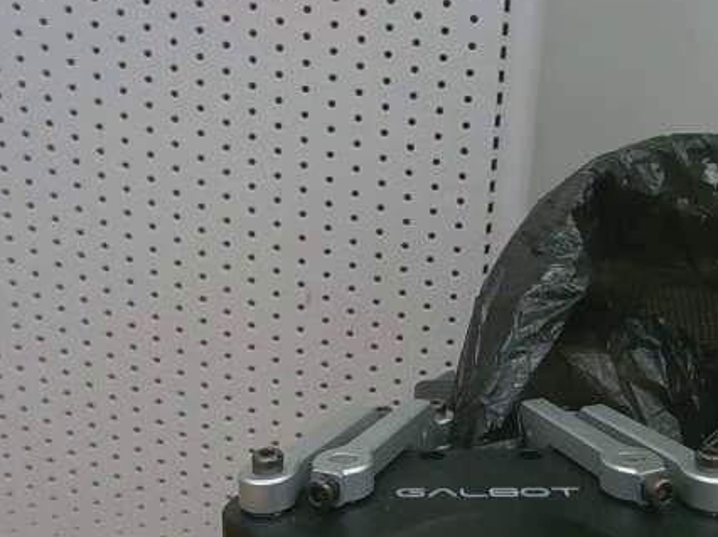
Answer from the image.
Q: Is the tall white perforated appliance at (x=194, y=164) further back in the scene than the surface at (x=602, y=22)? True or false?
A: false
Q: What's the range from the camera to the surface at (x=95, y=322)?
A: Maybe 0.491 meters.
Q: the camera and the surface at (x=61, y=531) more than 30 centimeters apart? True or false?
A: true
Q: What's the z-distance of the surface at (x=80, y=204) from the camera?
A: I'd estimate 0.469 meters.
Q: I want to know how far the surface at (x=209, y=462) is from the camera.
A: Maybe 0.502 meters.
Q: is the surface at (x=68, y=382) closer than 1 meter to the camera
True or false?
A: true
